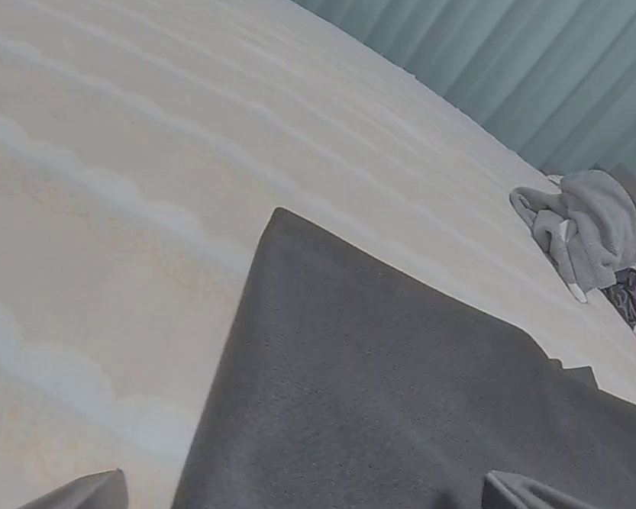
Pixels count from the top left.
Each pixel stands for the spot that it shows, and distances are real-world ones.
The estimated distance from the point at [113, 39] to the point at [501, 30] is 148.2 cm.
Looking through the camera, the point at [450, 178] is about 42.5 cm away.
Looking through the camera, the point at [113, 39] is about 24.6 cm away.
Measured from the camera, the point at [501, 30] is 128.8 cm away.
